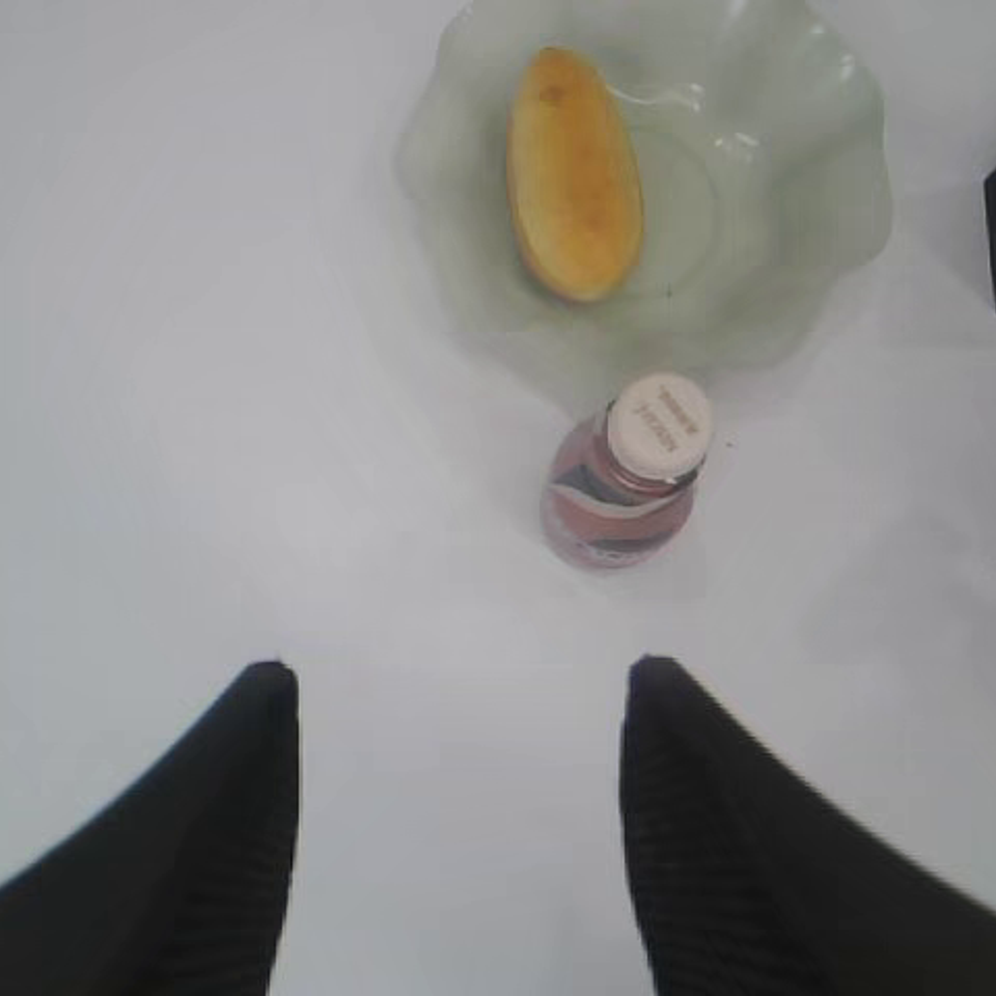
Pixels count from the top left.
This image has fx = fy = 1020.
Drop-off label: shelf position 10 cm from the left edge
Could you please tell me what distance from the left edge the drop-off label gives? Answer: 10 cm
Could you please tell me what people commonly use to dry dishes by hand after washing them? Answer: A tea towel
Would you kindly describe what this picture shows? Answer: A robot gripper's two dark fingers reach over a white surface holding a small capped bottle and a wavy-edged dish with an oblong item inside.
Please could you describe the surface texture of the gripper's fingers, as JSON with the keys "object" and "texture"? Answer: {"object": "gripper fingers", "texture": "ridged"}
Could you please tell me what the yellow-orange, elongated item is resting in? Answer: A pale green bowl
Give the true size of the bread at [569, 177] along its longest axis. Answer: 4.6 in.
